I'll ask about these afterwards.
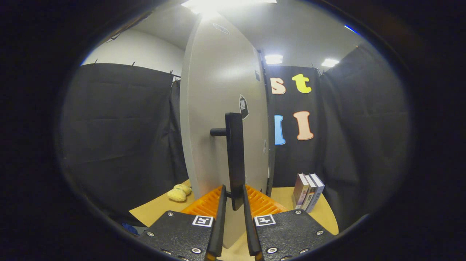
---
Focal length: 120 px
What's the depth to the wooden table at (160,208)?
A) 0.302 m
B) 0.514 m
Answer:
B
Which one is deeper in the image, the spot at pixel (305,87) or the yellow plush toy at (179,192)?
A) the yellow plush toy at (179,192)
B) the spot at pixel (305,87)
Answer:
B
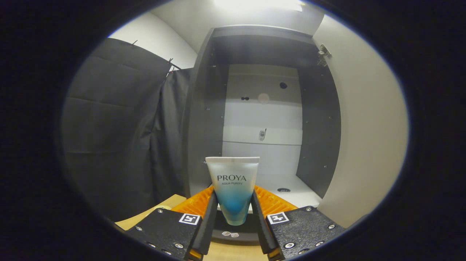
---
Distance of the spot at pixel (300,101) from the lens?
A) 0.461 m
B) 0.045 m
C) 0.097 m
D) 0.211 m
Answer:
A
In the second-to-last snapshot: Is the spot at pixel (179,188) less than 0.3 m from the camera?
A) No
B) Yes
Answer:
A
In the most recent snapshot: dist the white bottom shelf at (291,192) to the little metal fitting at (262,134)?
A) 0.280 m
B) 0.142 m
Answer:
A
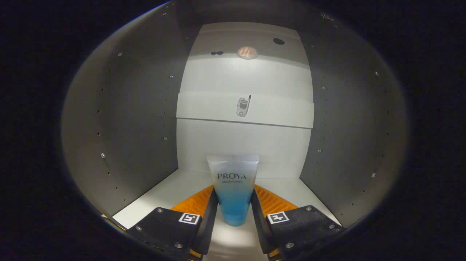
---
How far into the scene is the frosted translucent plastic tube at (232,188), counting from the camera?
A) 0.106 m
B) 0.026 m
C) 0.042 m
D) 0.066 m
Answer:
A
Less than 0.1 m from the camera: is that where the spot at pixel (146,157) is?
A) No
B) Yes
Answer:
A
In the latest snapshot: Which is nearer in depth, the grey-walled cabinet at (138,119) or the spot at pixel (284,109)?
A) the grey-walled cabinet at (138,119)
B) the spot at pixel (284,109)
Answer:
A
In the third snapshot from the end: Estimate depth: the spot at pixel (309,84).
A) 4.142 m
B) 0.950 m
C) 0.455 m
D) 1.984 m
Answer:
B
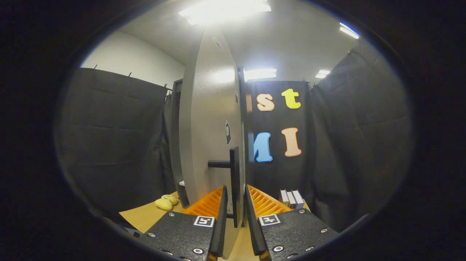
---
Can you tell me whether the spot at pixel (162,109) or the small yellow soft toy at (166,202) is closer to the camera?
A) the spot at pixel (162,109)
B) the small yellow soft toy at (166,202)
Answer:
B
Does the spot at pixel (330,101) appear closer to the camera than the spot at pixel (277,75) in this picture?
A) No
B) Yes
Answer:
B
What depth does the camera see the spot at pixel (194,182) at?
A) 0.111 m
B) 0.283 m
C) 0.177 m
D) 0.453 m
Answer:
A
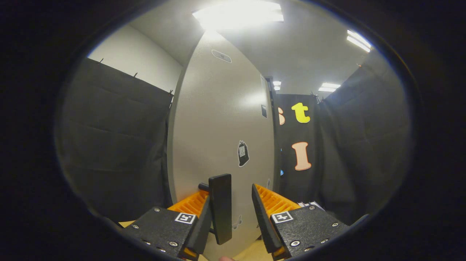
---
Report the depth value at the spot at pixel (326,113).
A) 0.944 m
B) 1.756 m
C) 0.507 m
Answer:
A
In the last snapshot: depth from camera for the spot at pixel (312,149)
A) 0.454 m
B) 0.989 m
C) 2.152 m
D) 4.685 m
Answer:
B
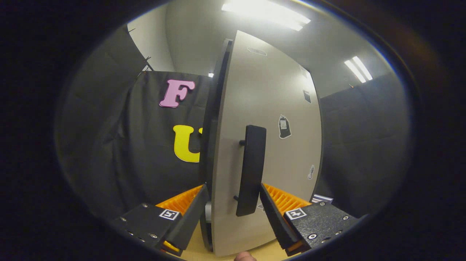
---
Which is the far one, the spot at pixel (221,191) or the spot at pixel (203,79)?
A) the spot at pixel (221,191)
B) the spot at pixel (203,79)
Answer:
B
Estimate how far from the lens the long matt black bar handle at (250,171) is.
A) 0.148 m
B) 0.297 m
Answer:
A
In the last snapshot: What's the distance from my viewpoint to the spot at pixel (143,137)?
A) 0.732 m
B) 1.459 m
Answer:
A
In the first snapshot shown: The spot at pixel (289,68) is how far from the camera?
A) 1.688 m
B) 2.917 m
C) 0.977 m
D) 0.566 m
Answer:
C
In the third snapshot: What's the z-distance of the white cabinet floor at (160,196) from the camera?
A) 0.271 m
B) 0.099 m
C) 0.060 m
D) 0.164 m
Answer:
D
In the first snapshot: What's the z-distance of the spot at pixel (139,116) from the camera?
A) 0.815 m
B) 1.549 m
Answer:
A
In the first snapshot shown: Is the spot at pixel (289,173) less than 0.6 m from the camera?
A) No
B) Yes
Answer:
A
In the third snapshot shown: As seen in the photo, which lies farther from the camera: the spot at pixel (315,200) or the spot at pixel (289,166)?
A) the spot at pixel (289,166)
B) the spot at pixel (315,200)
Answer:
A
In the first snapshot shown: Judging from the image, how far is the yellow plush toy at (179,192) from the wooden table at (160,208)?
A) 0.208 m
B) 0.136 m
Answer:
A
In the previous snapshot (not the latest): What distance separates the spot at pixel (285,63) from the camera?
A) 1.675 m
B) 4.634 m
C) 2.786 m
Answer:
A
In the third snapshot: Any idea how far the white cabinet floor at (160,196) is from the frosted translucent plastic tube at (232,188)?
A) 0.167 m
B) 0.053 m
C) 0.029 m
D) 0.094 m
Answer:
A
